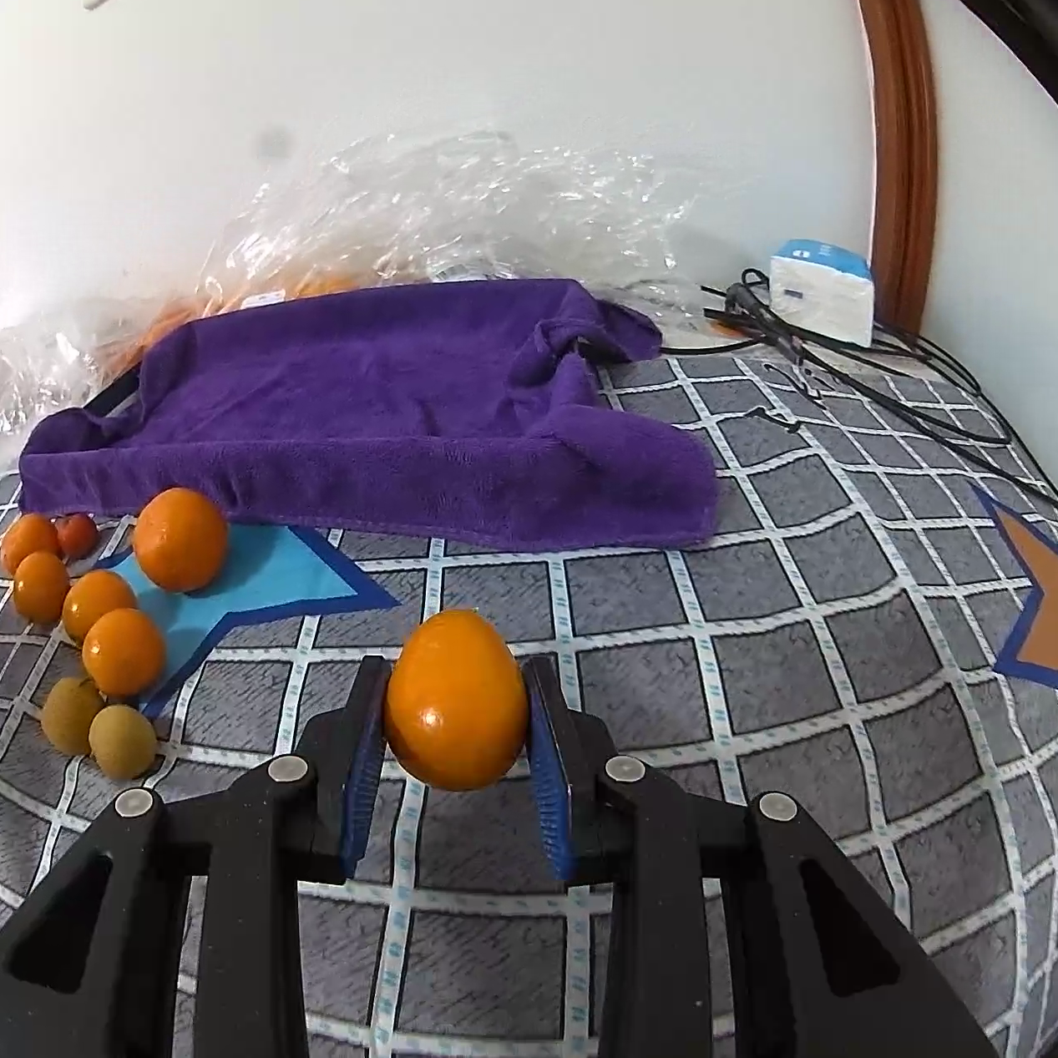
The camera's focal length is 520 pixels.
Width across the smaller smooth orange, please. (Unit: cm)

2.9 cm.

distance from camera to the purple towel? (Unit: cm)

26.7 cm.

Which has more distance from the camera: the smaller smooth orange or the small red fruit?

The small red fruit.

